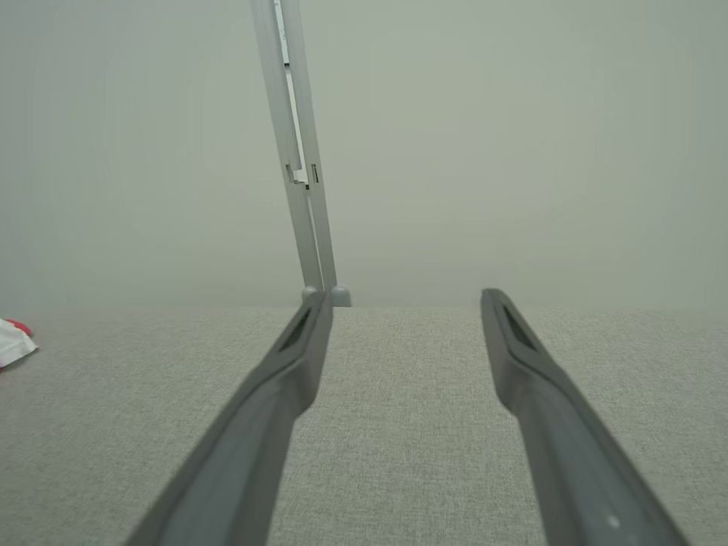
depth reading for point (393, 492) (cm)	24
deeper object, point (501, 152) vs point (221, 312)	point (501, 152)
camera range to point (721, 451) (cm)	24
point (317, 53) camera depth (cm)	65
